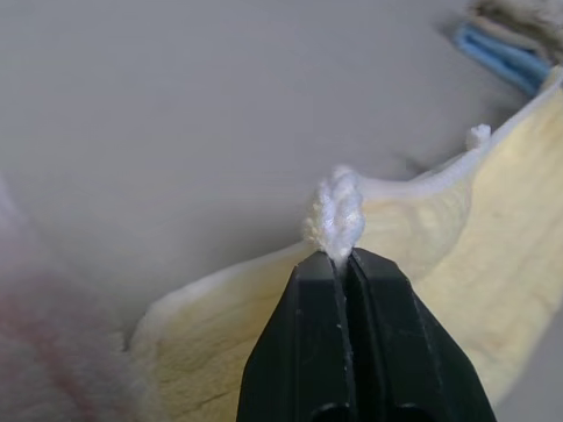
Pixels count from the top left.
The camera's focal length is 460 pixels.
- Report the depth value at point (448, 59).
(a) 0.996 meters (b) 0.257 meters (c) 0.506 meters (d) 1.959 meters
- c
- Tell me the distance between the camera and point (500, 372).
(a) 0.113 meters (b) 0.337 meters (c) 0.583 meters (d) 0.195 meters
- d
- Distance from camera to point (544, 313) minus distance to point (380, 388): what is it?
(a) 0.111 meters (b) 0.172 meters
- b
- How far does the camera sit from point (287, 298)?
(a) 0.038 meters (b) 0.075 meters (c) 0.105 meters (d) 0.053 meters
- b
- Of point (308, 229) and point (449, 50), which lies nearer to the camera?
(a) point (449, 50) (b) point (308, 229)
- b
- Please compute the straight-line distance between point (544, 313) and point (448, 59).
(a) 0.355 meters (b) 0.181 meters
- a
